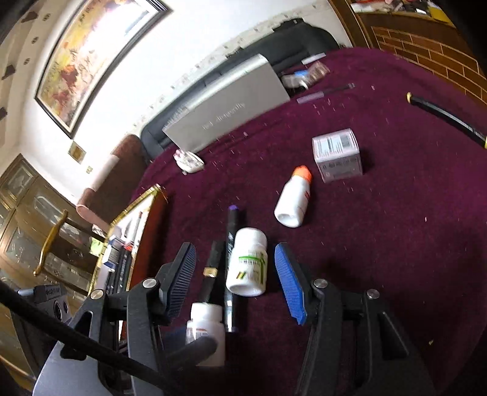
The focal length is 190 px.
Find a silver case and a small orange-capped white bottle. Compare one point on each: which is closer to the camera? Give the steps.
Silver case: at (228, 107), depth ≈ 35.8 cm
Small orange-capped white bottle: at (294, 198), depth ≈ 17.1 cm
Depths: 17.1 < 35.8
Closer to the camera: small orange-capped white bottle
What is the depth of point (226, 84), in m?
0.323
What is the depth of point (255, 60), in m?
0.404
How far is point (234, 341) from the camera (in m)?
0.138
